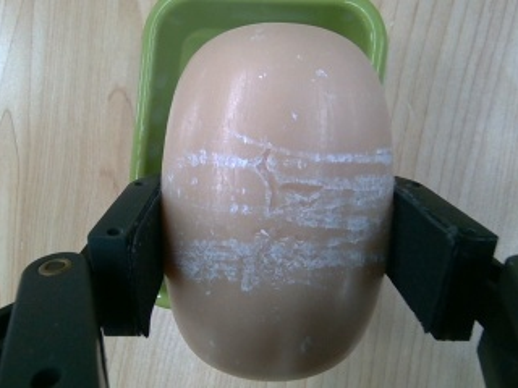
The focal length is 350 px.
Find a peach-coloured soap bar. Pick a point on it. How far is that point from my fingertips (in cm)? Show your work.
Where the fingertips would meet: pixel (268, 214), depth ≈ 11.2 cm
Peach-coloured soap bar: pixel (275, 201), depth ≈ 7.5 cm
Ahead = object depth - fingertip depth = 7.5 - 11.2 = -3.7 cm
Right of the fingertips ≈ -0.2 cm
Down from the fingertips ≈ -0.5 cm
Total distance = sqrt(ahead^2 + right^2 + down^2) = sqrt((-3.7)^2 + (-0.2)^2 + (-0.5)^2) = 3.7 cm
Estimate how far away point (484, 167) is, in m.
0.151
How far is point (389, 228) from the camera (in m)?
0.086
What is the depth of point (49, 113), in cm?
18.2
